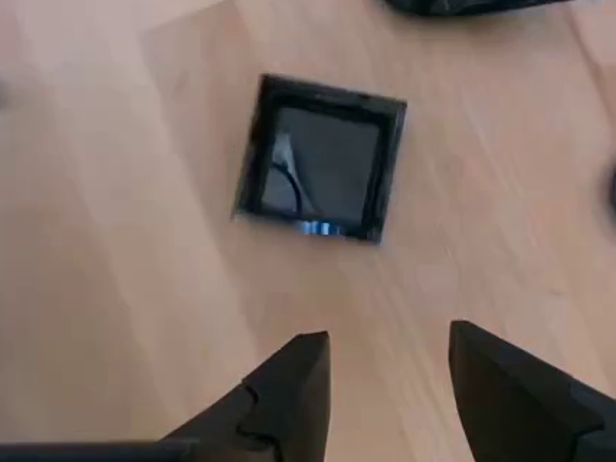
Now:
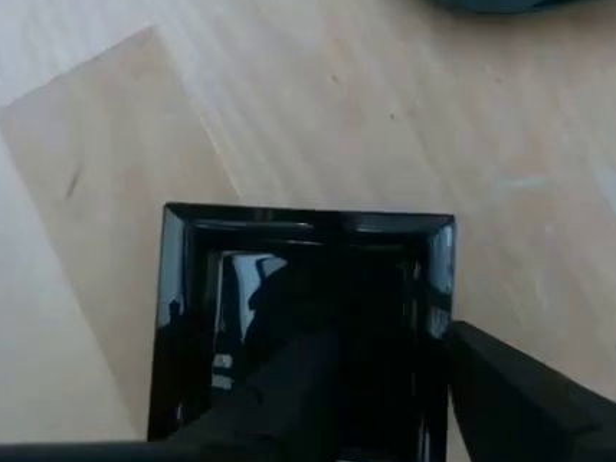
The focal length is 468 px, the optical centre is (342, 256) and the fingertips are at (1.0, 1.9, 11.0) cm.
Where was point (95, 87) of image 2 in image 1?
[201, 30]
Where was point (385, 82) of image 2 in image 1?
[362, 46]
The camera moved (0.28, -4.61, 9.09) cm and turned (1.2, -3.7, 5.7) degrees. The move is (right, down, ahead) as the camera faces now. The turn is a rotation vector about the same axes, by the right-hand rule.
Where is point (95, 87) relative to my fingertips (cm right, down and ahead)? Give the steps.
In image 1: (201, 30)
Lens distortion: small
With the camera's turn undone = (201, 30) rotated by (-1.2, 3.7, -5.7) degrees = (214, 59)
Parallax in x = 214 - 95 = 119 px
Pixels from centre = 214 - 342 = -128 px
Depth = (focal length * move right - pixels from centre * move ahead) / parallax = (468 * 0.28 - (-128) * 9.09) / 119 = (131.04 - (-1163.52)) / 119 = 1294.56 / 119 = 10.9 cm
Right of the camera = (x - centre x) * depth / focal length = (95 - 342) * 10.9 / 468 = -5.8 cm
Down from the camera = (y - centre y) * depth / focal length = (87 - 256) * 10.9 / 468 = -3.9 cm
Offset = (right, down, depth) - fingertips = (-5.8, -3.9, 10.9) - (1.0, 1.9, 11.0) = (-6.8, -5.8, -0.1) cm
Is that point where the fingertips would close? no
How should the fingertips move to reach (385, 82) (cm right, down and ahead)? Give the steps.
In image 1: (362, 46)
Lens distortion: small, but the parallax is too slight for a reliable depth
Depth ≈ 10.8 cm
Right of the camera = (x - centre x) * depth / focal length = (385 - 342) * 10.8 / 468 = 1.0 cm
Down from the camera = (y - centre y) * depth / focal length = (82 - 256) * 10.8 / 468 = -4.0 cm
Offset = (right, down, depth) - fingertips = (1.0, -4.0, 10.8) - (1.0, 1.9, 11.0) = (0.0, -5.9, -0.2) cm
Is that point where the fingertips would close? no
